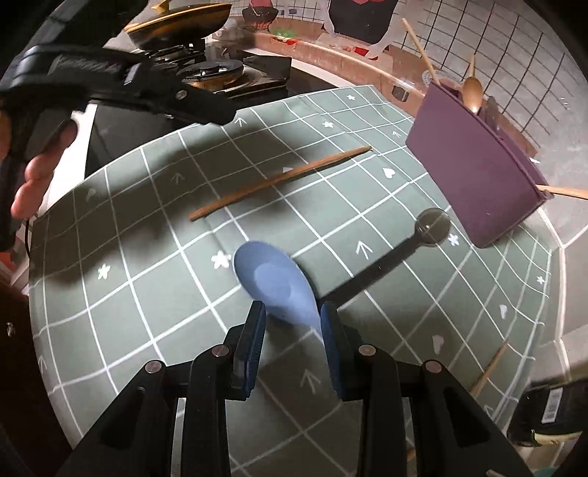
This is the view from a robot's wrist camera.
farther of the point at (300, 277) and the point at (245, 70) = The point at (245, 70).
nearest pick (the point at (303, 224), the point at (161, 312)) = The point at (161, 312).
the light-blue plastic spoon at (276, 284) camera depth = 14.5 centimeters.
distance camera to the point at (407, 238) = 18.0 centimeters.
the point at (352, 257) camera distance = 16.6 centimeters.
